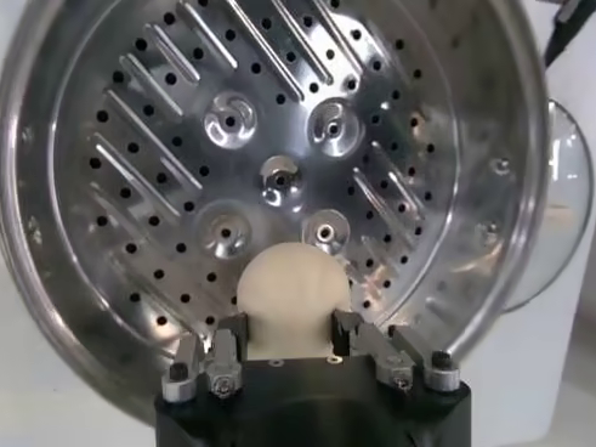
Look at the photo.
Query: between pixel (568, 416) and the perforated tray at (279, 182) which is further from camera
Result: That would be pixel (568, 416).
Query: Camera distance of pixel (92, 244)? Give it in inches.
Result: Looks like 9.5 inches.
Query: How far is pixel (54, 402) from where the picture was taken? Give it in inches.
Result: 16.2 inches or so.
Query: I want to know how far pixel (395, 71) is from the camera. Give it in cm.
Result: Roughly 28.4 centimetres.
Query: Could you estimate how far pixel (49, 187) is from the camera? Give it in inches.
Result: It's roughly 8.3 inches from the lens.
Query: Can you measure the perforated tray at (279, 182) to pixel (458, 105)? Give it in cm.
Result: Just about 14.0 centimetres.
